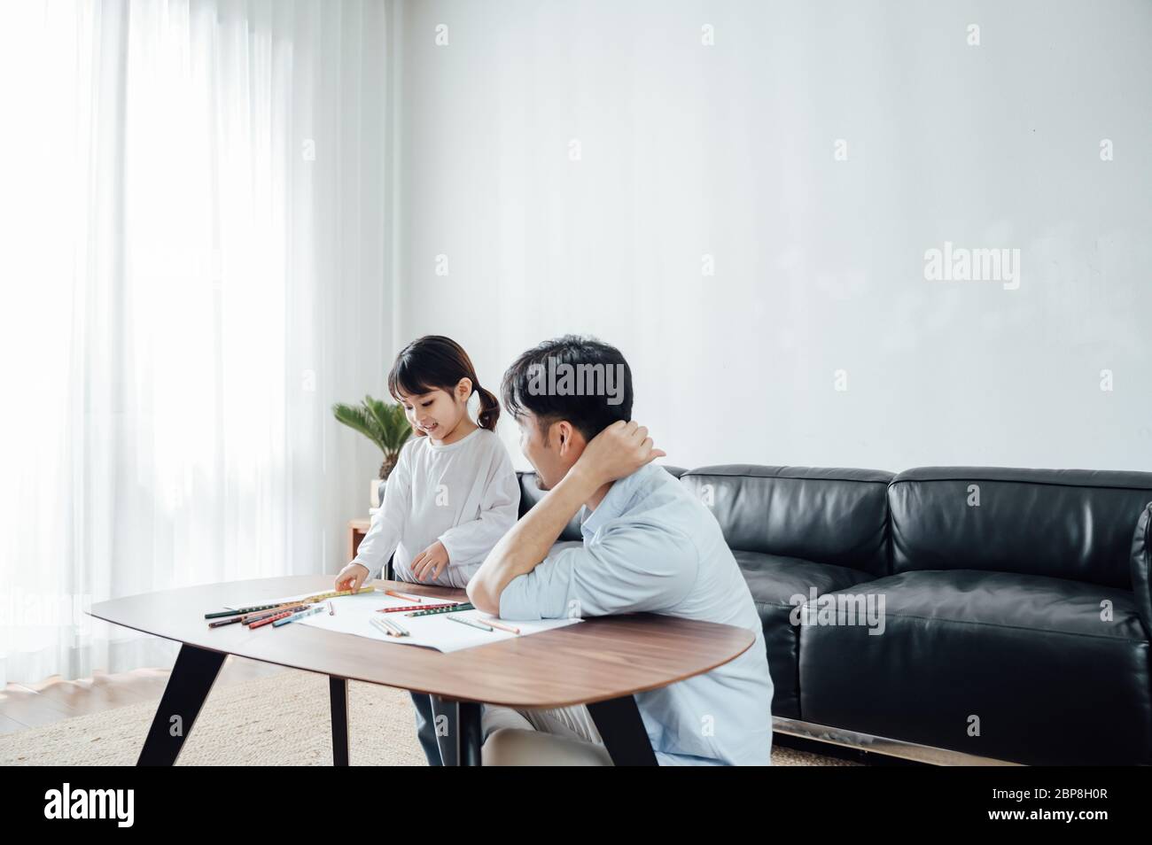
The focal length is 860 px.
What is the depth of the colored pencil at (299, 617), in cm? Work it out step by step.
Edge pixels: (271, 624), (327, 606)
True span across the view ≈ 9.7 cm
Apparent span = √((327 - 271)² + (624 - 606)²) = 59 px
Depth = focal length × true span / apparent span = 860 × 9.7 / 59 = 141.4 cm
